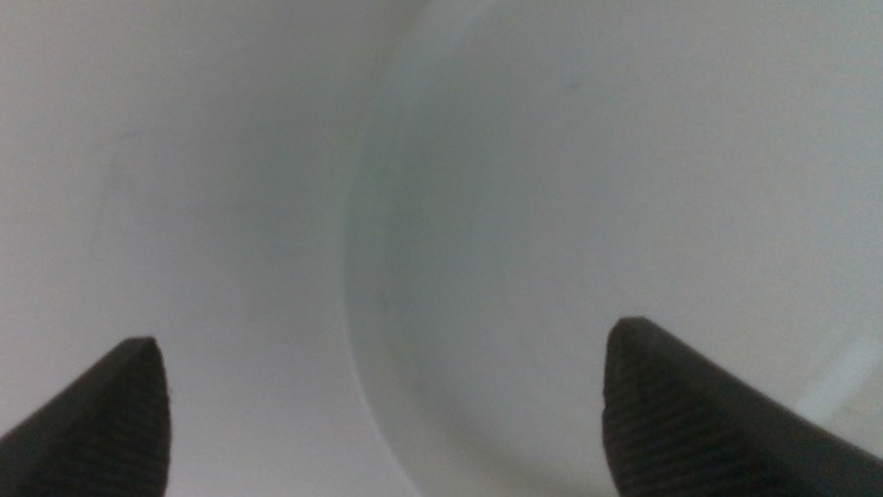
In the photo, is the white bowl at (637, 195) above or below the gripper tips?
above

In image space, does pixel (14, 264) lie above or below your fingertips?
above

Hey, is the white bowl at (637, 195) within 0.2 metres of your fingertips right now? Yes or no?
yes

